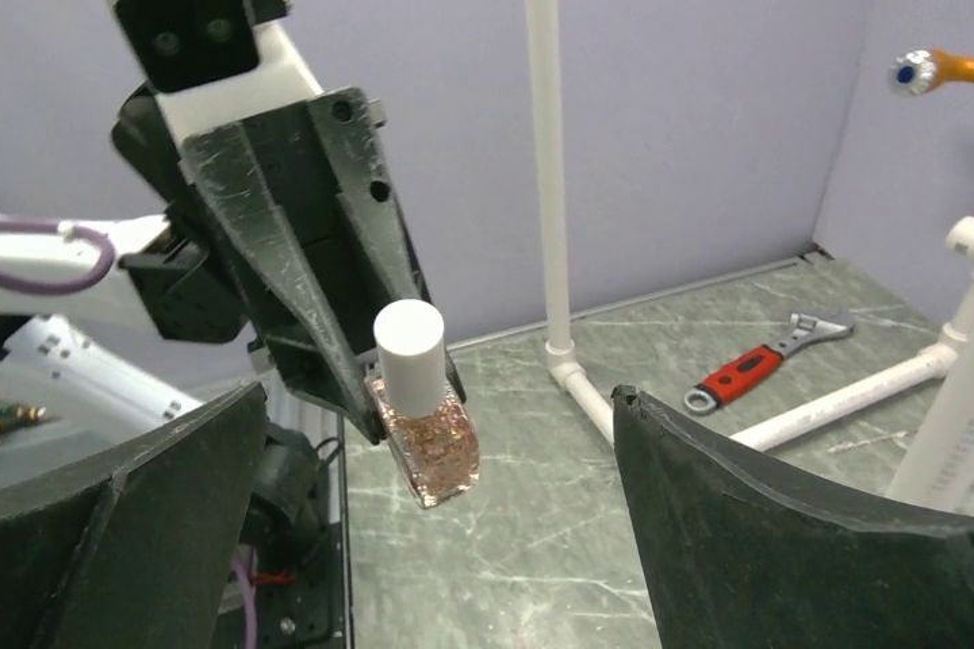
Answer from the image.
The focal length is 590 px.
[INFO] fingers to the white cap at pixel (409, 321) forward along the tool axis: 0.9 cm
